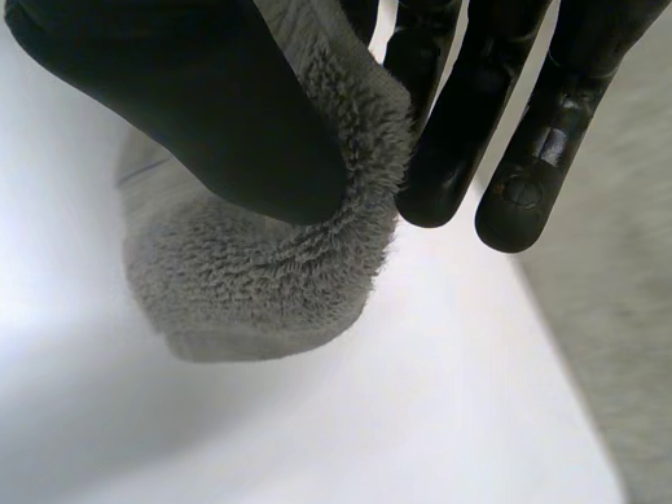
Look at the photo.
Of the two, pixel (416, 441) and pixel (434, 281), which is closest to the camera? Tell me briefly.
The nearer one is pixel (416, 441).
Work out whether pixel (62, 377) or pixel (600, 477) is the more distant one. Tell me briefly.
That's pixel (600, 477).
Which of these two is further from the camera: pixel (27, 279), pixel (544, 363)? Tell me briefly.
The more distant is pixel (544, 363).
How far is pixel (635, 306) from me, looking through this camera? Tell me briefly.
Looks like 63.1 centimeters.
